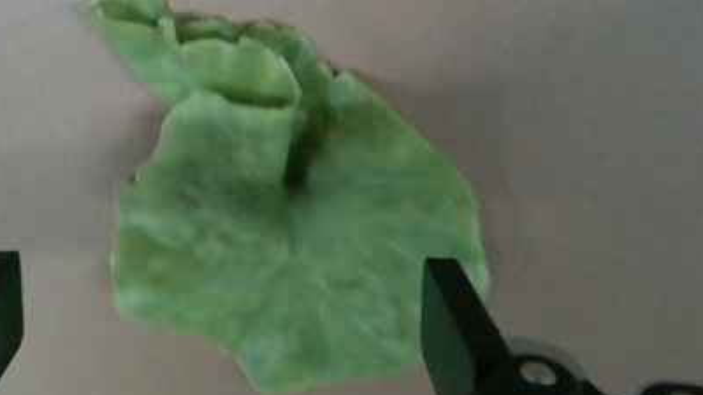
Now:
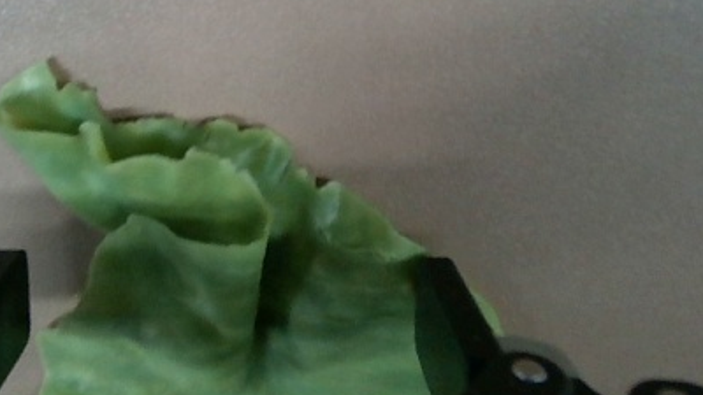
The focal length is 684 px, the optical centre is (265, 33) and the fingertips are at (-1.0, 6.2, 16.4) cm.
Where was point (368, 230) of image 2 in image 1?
[371, 111]
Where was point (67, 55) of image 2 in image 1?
out of view
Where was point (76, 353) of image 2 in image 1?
[145, 202]
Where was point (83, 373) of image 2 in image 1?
[150, 218]
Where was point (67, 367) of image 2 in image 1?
[137, 215]
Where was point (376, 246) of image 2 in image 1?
[377, 122]
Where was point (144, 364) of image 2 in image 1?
[199, 206]
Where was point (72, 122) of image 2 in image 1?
[151, 18]
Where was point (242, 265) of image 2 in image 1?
[277, 127]
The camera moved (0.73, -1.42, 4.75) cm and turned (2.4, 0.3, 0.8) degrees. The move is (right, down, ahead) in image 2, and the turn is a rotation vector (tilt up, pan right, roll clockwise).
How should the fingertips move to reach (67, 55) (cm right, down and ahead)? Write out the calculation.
Same point in image 1: out of view, so can't triangulate
Depth by eye ~ 15.0 cm
Right of the camera = (x - centre x) * depth / focal length = (67 - 265) * 15.0 / 684 = -4.3 cm
Down from the camera = (y - centre y) * depth / focal length = (55 - 33) * 15.0 / 684 = 0.5 cm
Offset = (right, down, depth) - fingertips = (-4.3, 0.5, 15.0) - (-1.0, 6.2, 16.4) = (-3.3, -5.7, -1.4) cm
Between the fingers? no
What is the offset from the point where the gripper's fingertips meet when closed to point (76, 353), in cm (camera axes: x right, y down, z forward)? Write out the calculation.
Same point in image 1: (145, 202)
Lens distortion: small
Without the rotation = (145, 202) rotated by (-2.4, -0.3, -0.8) degrees = (143, 235)
Parallax in y = 235 - 353 = -118 px
Pixels from centre = 235 - 33 = 202 px
Depth = (focal length * move down - pixels from centre * move ahead) / parallax = (684 * (-1.42) - 202 * 4.75) / (-118) = (-971.28 - 959.5) / (-118) = -1930.78 / (-118) = 16.4 cm
Right of the camera = (x - centre x) * depth / focal length = (76 - 265) * 16.4 / 684 = -4.5 cm
Down from the camera = (y - centre y) * depth / focal length = (353 - 33) * 16.4 / 684 = 7.7 cm
Offset = (right, down, depth) - fingertips = (-4.5, 7.7, 16.4) - (-1.0, 6.2, 16.4) = (-3.5, 1.5, 0.0) cm
Between the fingers? maybe
